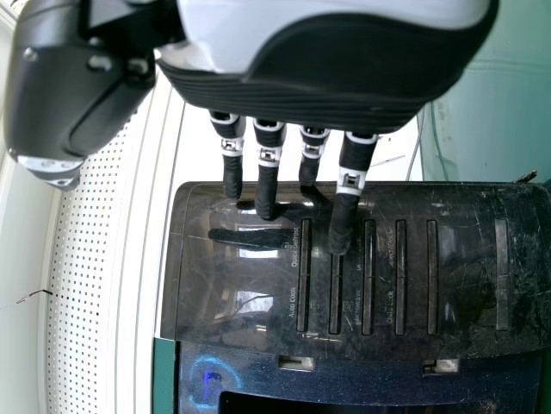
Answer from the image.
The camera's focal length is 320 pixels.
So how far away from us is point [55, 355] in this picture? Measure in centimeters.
approximately 64.8 cm
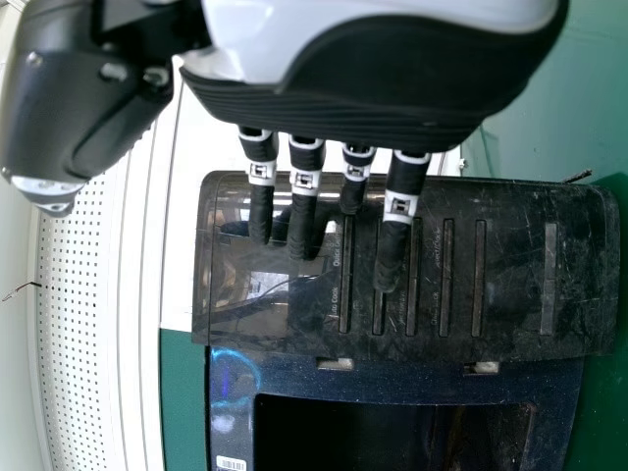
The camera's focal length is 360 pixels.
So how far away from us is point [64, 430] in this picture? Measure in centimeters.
approximately 64.0 cm
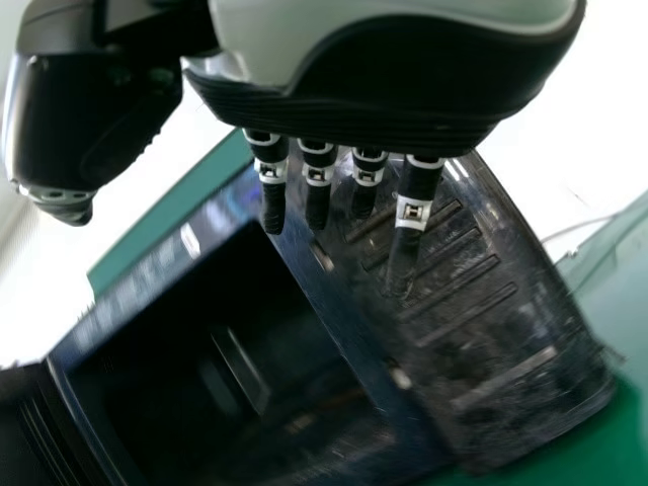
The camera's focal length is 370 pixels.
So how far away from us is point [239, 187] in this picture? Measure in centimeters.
approximately 25.9 cm
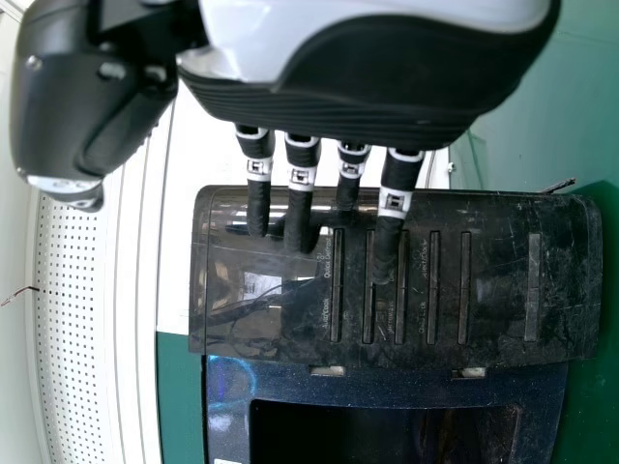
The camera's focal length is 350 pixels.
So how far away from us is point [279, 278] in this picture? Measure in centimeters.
approximately 19.8 cm
